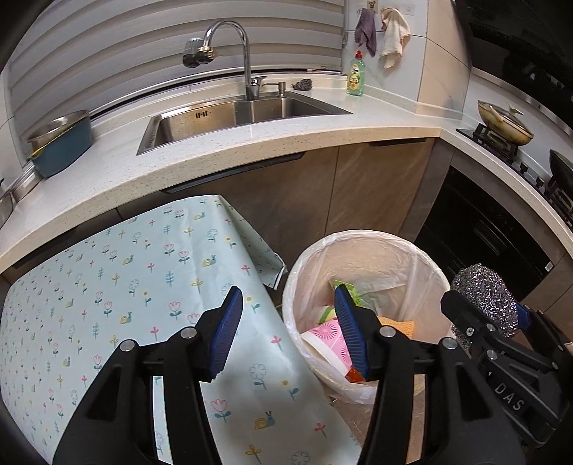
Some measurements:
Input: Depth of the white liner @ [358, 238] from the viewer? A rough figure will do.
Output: Around 33 cm
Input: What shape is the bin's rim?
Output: The bin's rim is round.
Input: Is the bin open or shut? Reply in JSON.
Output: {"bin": "open"}
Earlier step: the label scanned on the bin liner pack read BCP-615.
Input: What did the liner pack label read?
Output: The liner pack label read BCP-615.
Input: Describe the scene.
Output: This is a kitchen with a pale counter, a metal sink and tap, and a stove on the right. A table with a flower-patterned cloth stands on the left, beside a lined bin with some rubbish in it. Black gripper parts are in the foreground, with a grey, wiry clump at the right-hand one.
